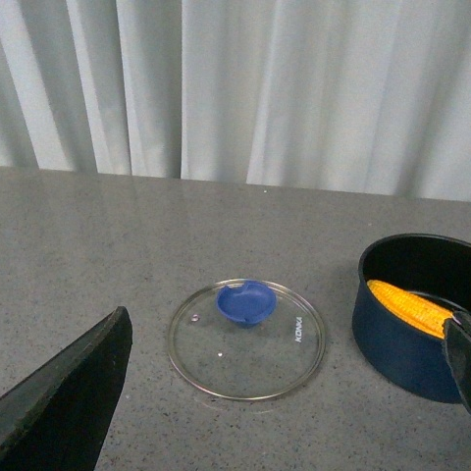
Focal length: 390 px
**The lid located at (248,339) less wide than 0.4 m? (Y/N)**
Y

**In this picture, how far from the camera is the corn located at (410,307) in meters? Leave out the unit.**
0.36

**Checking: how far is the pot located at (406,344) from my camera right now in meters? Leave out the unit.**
0.34

